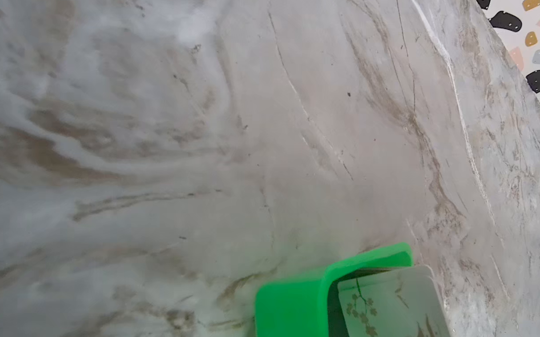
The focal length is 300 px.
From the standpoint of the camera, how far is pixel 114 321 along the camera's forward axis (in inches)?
4.59

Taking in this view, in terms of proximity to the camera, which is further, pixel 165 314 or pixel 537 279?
pixel 537 279

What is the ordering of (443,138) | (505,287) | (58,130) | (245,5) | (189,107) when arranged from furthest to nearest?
(505,287), (443,138), (245,5), (189,107), (58,130)

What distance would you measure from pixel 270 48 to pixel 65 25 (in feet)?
0.283

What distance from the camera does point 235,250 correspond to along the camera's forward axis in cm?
14.4

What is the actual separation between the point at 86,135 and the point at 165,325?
73mm

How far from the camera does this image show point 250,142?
15.8cm

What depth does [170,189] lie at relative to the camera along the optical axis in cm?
13.5

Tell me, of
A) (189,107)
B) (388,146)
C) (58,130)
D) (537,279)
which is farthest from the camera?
(537,279)

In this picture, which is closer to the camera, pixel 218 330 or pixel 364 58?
pixel 218 330

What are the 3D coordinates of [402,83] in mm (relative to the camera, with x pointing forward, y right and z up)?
(238, 109, 64)

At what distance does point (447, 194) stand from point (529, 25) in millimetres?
313

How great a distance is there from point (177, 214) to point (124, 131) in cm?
3.6

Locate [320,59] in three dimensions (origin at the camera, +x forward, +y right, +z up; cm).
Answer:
(19.3, 3.3, 6.2)

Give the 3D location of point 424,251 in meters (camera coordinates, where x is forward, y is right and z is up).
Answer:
(0.220, 0.125, -0.063)

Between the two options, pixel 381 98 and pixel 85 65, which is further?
pixel 381 98

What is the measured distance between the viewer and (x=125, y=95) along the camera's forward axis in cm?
13.5

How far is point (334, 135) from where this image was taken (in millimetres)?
188

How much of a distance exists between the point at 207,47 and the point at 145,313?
11.2 cm

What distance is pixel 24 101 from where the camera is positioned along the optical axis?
0.119 m

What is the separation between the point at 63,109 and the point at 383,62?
0.197 m

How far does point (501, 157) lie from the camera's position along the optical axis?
1.089 ft

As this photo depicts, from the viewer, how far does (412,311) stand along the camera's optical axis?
10.7 cm
